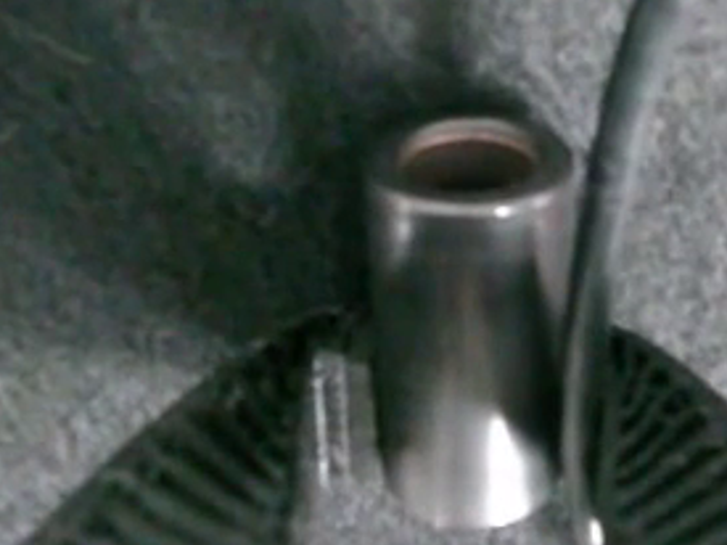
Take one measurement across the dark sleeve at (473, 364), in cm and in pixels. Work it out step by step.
Actual size ≈ 4.4 cm
Edge pixels: (473, 115), (473, 527)
Size in the image = 527 − 115 = 412 px
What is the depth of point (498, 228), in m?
0.111
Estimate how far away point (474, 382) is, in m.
0.120
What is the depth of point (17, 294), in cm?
15.4
